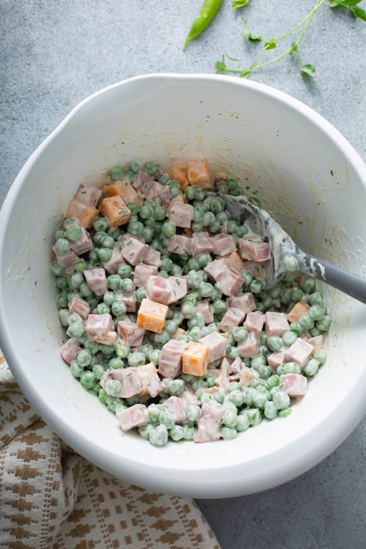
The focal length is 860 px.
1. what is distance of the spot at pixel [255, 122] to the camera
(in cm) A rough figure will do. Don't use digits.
Fifty centimetres.
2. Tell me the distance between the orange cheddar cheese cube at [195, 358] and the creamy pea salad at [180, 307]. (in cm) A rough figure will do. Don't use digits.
Five centimetres.
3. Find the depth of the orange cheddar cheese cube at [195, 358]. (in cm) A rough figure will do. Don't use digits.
Forty-eight centimetres.
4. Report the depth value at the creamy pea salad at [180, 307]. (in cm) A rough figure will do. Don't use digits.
Fifty-two centimetres.
